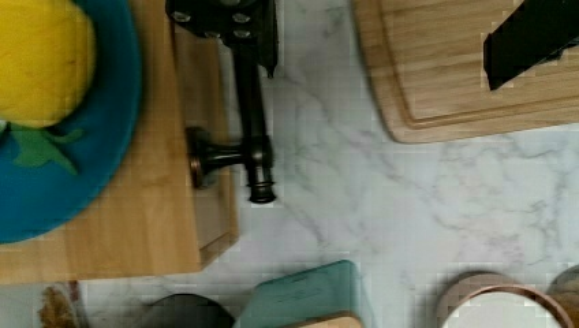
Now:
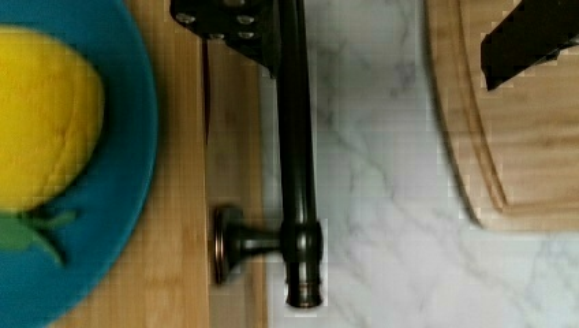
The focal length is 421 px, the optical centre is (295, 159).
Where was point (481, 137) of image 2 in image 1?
[392, 68]
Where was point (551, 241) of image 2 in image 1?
[448, 150]
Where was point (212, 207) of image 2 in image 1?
[186, 127]
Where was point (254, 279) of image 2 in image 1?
[223, 192]
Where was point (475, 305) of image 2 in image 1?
[395, 199]
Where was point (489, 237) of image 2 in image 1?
[403, 148]
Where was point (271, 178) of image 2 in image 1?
[230, 113]
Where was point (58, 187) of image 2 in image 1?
[68, 111]
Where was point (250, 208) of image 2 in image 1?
[216, 131]
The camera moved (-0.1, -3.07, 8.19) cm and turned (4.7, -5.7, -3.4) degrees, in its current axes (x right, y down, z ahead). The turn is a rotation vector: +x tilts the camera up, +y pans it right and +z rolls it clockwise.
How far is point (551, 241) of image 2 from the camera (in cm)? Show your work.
In image 1: (448, 150)
Lens distortion: small
Without the rotation = (448, 150) rotated by (-4.7, 5.7, 3.4) degrees = (497, 196)
Shift in x = 497 - 551 = -54 px
Pixels from centre = 497 - 295 = 202 px
Depth = (focal length × move right - pixels from centre × move ahead) / shift = (421 × (-0.1) - 202 × 8.19) / (-54) = (-42.1 - 1654.38) / (-54) = -1696.48 / (-54) = 31.4 cm
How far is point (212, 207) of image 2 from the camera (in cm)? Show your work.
In image 1: (186, 127)
Lens distortion: small
Without the rotation = (186, 127) rotated by (-4.7, 5.7, 3.4) degrees = (231, 157)
Shift in y = 157 - 207 = -50 px
Pixels from centre = 157 - 159 = -2 px
Depth = (focal length × move down - pixels from centre × move ahead) / shift = (421 × (-3.07) - (-2) × 8.19) / (-50) = (-1292.47 - (-16.38)) / (-50) = -1276.09 / (-50) = 25.5 cm
